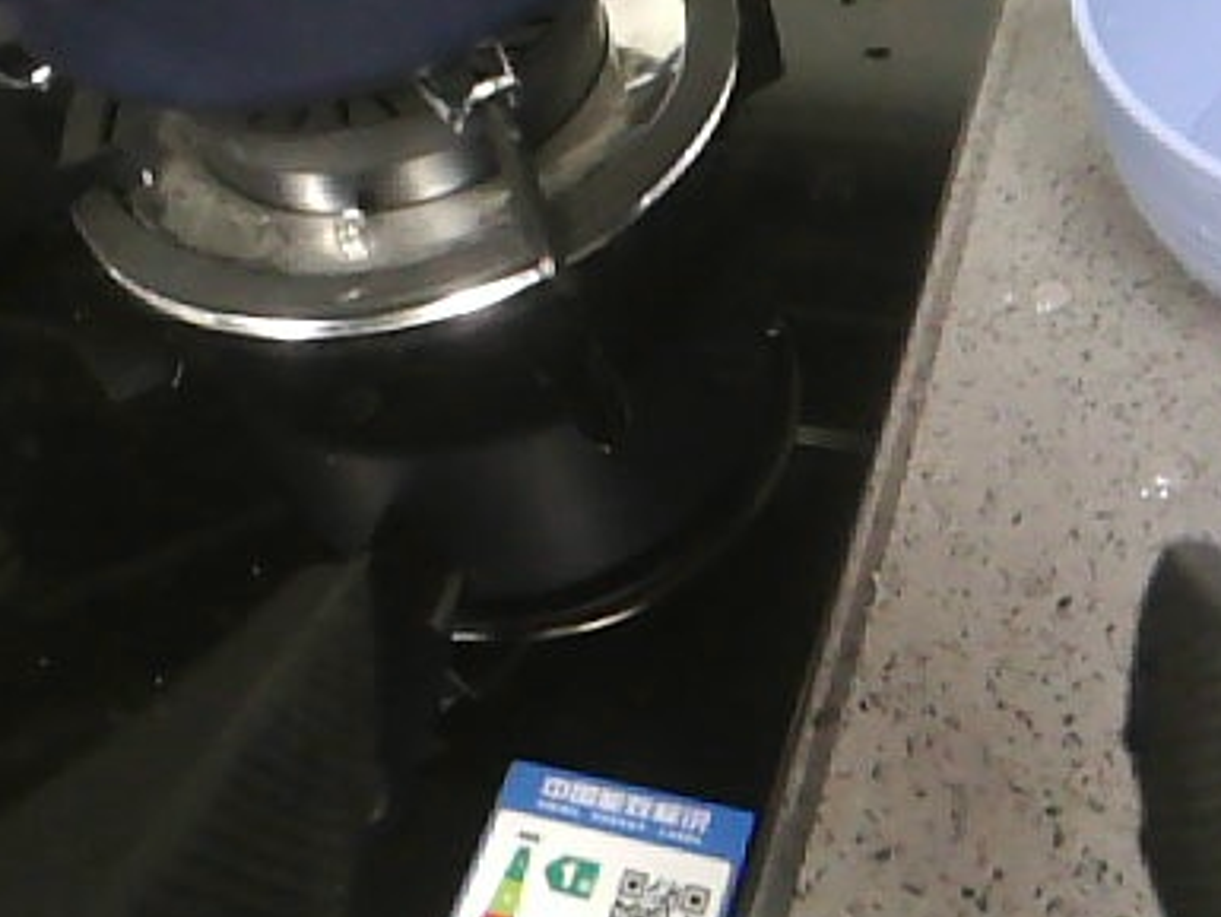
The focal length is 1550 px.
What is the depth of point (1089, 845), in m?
0.262
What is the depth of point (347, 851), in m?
0.105
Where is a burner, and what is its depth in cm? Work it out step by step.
Position in the image: (398, 211)
Opposite edges: (100, 260), (736, 72)
Apparent size = √((736 - 100)² + (260 - 72)²) = 663 px
Real size ≈ 16.2 cm
Depth = focal length × real size / apparent size = 1550 × 16.2 / 663 = 37.9 cm
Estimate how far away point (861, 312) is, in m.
0.342
